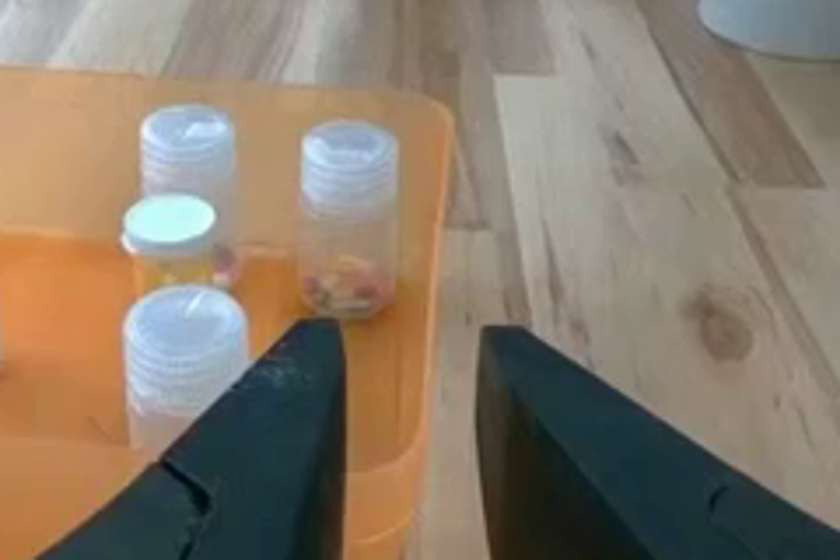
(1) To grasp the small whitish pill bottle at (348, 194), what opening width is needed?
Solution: 3.2 centimeters
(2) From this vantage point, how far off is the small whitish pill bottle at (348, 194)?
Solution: 36.8 centimeters
